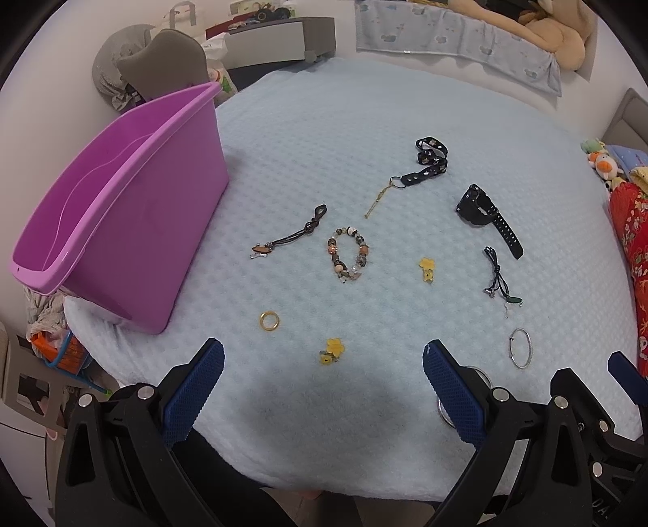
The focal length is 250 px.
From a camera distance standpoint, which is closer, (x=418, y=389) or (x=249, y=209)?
(x=418, y=389)

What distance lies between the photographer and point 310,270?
30.1 cm

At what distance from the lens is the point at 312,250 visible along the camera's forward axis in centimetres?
31.6

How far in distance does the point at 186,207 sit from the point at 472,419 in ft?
1.108

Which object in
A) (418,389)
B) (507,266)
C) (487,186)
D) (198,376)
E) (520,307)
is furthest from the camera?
(487,186)

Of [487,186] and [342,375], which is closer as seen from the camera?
[342,375]

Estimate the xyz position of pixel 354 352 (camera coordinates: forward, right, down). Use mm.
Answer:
(248, 31, 84)

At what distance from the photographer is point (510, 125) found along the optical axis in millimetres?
556

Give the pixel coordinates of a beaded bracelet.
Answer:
(347,253)

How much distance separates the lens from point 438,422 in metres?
0.202

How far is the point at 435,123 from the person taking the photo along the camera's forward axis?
0.506 m

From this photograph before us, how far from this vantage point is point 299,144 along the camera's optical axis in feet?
1.480

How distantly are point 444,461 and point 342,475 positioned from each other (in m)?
0.106

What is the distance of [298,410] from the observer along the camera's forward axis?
218mm

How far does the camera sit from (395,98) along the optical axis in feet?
1.935

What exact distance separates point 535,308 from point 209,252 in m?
0.471

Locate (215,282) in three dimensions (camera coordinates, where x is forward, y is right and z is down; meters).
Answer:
(0.298, -0.140, 0.014)

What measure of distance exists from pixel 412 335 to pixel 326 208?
20.9 centimetres

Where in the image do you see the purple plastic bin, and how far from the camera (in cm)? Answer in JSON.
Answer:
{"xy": [134, 227], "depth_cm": 18.2}
